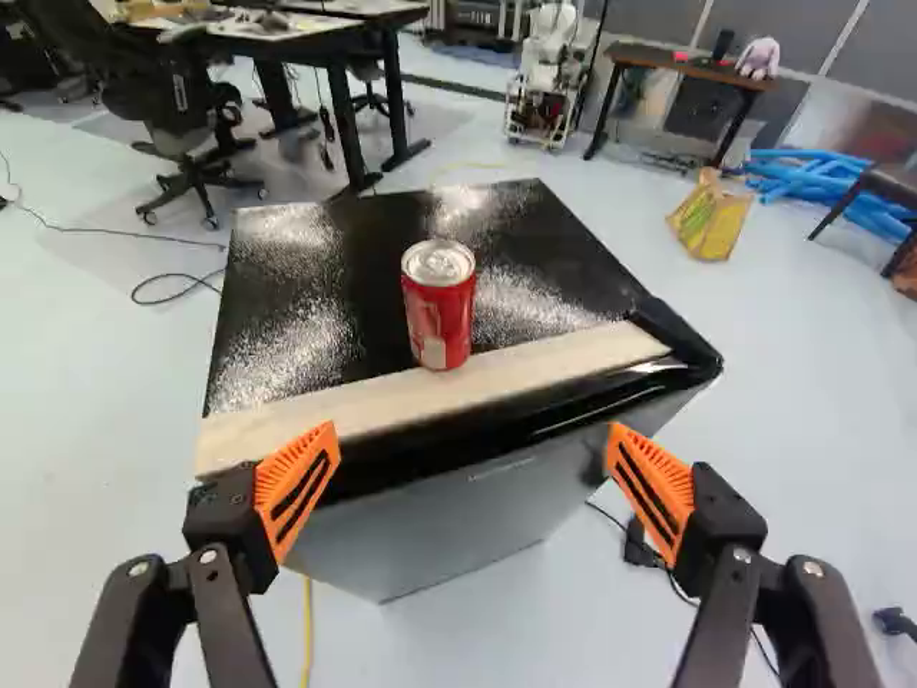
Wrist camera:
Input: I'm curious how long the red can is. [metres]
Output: Approximately 0.110 meters.
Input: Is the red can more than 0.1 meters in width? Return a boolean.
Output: false
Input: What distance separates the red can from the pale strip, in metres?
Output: Best guess: 0.121 meters.
